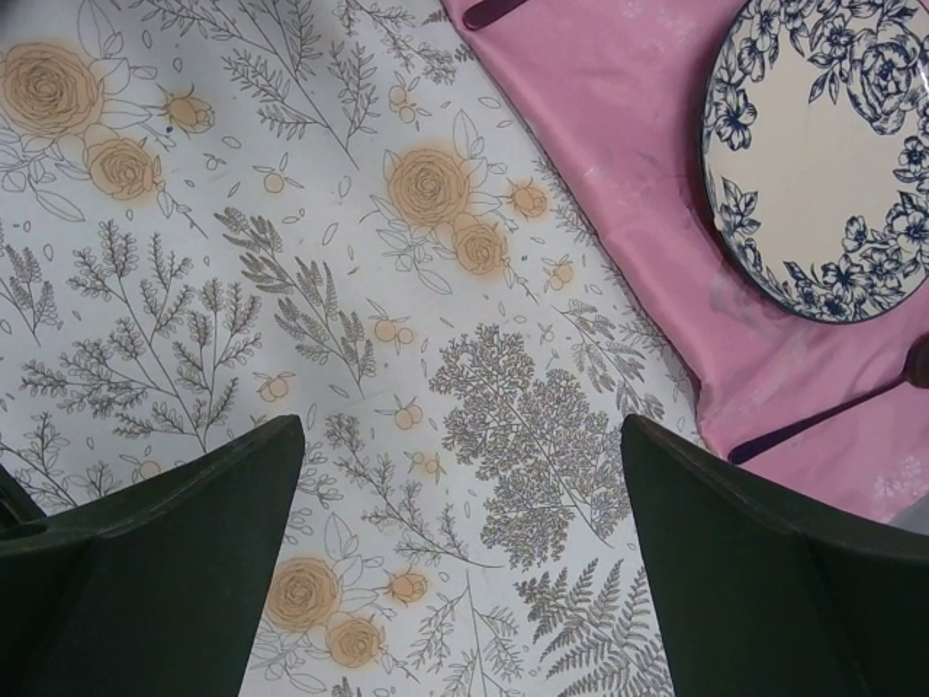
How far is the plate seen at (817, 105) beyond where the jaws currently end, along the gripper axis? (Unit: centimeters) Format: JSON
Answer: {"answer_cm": 26.9}
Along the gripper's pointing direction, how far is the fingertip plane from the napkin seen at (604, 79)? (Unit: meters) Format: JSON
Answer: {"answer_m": 0.240}
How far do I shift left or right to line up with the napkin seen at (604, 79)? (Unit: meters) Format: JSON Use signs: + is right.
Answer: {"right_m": 0.078}
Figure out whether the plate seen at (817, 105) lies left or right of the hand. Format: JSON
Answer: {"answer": "right"}
